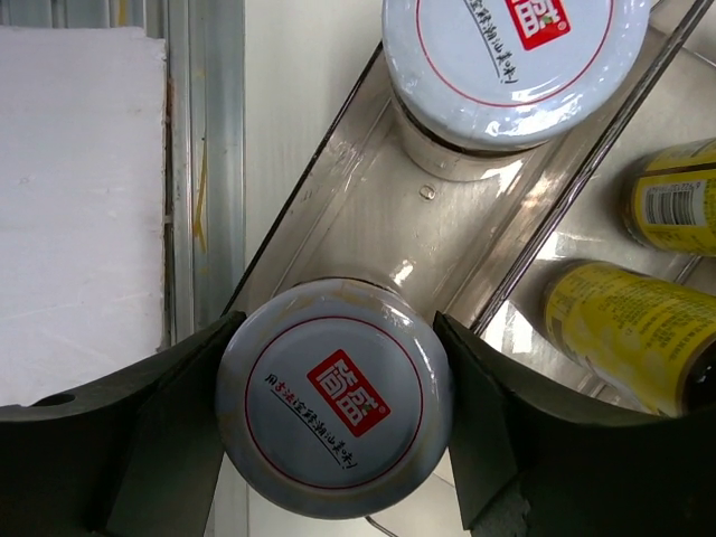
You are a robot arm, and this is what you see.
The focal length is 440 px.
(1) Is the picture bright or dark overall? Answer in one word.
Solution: Bright
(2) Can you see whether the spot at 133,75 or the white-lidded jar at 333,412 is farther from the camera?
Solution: the spot at 133,75
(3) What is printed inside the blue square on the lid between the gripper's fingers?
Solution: The square is red, with white characters.
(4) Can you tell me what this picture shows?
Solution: A black gripper is around a jar with a white lid, near a clear tray holding a similar jar, with two yellow-labelled containers to the right and a white slab to the left.
